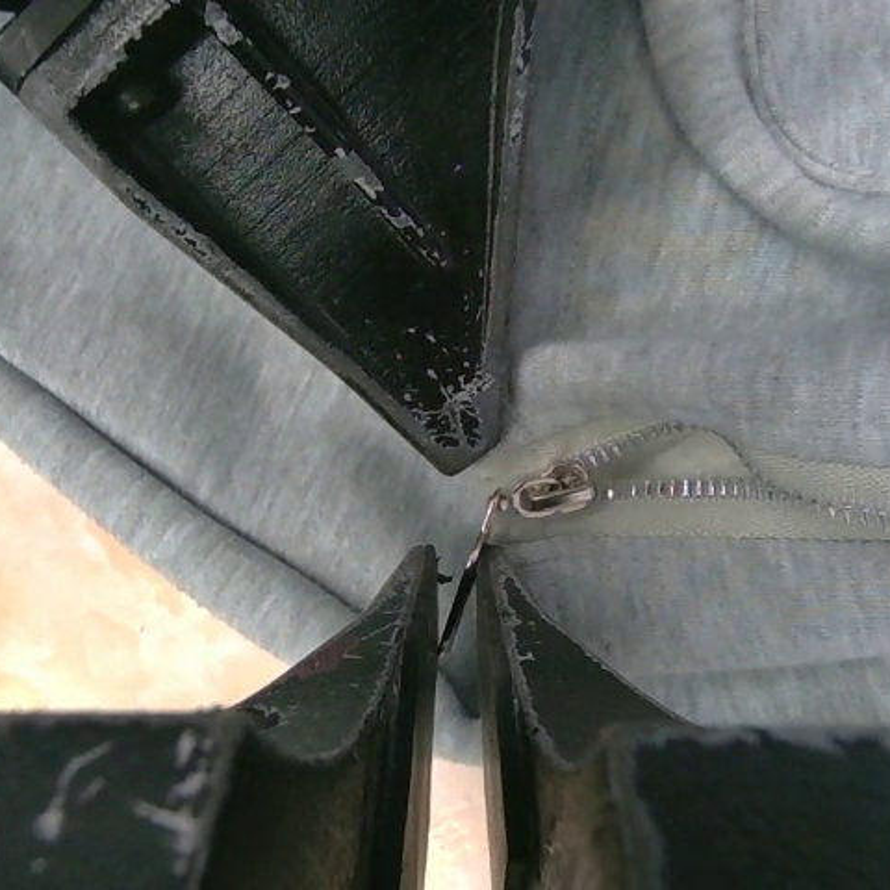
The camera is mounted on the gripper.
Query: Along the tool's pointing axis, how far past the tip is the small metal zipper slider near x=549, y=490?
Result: Projected onto the approach axis, the distance from the fingertips to the small metal zipper slider near x=549, y=490 comes to 0.7 cm.
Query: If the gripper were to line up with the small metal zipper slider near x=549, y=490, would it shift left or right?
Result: The small metal zipper slider near x=549, y=490 lies to the gripper's right.
